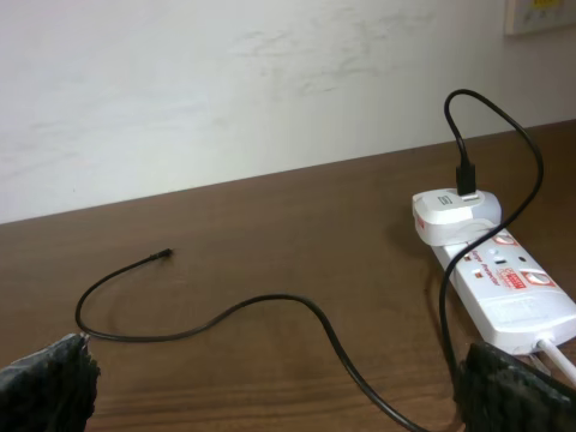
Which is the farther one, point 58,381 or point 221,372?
point 221,372

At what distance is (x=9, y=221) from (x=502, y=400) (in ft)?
2.561

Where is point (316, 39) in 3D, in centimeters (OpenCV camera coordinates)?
(3.8, -24.2, 53.2)

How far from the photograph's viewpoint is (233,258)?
1.442 ft

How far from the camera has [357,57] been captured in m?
0.545

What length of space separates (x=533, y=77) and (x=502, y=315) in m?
0.449

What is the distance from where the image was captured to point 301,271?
398 millimetres

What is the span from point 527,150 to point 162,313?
20.31 inches

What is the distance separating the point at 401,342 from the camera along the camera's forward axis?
0.989 ft

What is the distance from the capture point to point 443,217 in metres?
0.341

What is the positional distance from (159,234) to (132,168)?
15.7 centimetres

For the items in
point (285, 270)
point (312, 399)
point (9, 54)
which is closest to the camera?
point (312, 399)

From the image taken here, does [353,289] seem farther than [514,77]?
No

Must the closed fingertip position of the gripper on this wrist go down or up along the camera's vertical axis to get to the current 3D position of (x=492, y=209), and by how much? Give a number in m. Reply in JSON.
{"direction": "up", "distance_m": 0.040}

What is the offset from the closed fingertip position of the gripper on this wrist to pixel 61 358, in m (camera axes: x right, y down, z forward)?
(-0.046, -0.005, -0.014)

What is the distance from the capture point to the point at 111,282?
1.453 feet

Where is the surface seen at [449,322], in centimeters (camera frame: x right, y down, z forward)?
(12.8, 8.4, 31.0)

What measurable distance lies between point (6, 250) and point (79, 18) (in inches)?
13.72

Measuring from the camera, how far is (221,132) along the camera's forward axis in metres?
0.592

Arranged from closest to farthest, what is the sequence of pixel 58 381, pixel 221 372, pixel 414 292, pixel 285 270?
pixel 58 381 → pixel 221 372 → pixel 414 292 → pixel 285 270

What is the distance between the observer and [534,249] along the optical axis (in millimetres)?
367

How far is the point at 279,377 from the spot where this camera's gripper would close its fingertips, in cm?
21.6

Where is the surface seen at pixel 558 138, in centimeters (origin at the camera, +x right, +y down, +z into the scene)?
(38.5, -11.0, 55.7)

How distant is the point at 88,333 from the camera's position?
14.71 inches

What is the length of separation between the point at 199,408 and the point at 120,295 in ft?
0.612

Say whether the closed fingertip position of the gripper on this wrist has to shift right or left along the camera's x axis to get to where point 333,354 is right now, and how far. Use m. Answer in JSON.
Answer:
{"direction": "right", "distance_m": 0.037}

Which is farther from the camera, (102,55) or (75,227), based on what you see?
(75,227)
